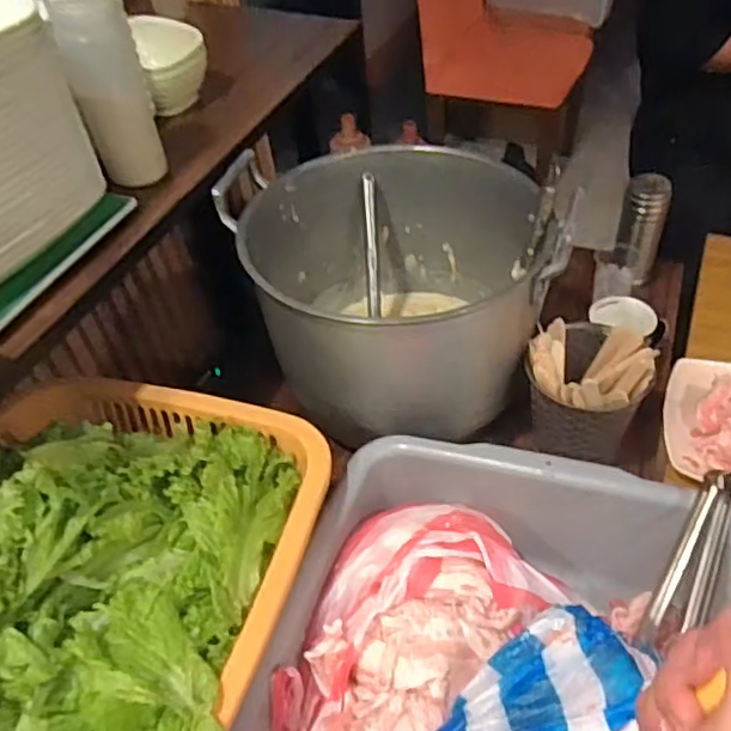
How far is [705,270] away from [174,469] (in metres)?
0.848

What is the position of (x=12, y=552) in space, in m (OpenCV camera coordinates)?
(-0.248, 0.135, 0.509)

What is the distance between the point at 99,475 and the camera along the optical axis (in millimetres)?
559

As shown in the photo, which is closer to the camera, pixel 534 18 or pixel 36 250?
pixel 36 250

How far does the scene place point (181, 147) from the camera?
0.903m

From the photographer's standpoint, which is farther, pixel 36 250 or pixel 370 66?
pixel 370 66

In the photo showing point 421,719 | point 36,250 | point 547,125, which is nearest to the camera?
point 421,719

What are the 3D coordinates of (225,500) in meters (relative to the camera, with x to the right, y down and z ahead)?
(-0.116, 0.115, 0.588)

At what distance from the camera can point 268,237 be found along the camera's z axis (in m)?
0.865

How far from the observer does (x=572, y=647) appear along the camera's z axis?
464mm

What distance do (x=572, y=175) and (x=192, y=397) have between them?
7.346ft

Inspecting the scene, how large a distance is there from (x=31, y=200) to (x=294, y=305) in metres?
0.228

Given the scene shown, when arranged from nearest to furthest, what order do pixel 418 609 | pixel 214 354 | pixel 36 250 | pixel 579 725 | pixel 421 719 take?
1. pixel 579 725
2. pixel 421 719
3. pixel 418 609
4. pixel 36 250
5. pixel 214 354

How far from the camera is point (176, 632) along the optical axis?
50.3cm

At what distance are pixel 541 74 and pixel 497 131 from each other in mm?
269

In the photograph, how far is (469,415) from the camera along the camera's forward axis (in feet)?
2.598

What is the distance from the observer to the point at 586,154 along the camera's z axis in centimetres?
258.3

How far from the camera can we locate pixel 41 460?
20.07 inches

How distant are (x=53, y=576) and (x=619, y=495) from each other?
46.4 cm

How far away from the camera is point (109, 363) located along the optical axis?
130.8 cm

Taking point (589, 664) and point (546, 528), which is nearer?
point (589, 664)

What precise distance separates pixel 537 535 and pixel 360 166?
494 mm

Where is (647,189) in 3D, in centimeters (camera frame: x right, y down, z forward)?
(38.9, -23.8, 95.2)
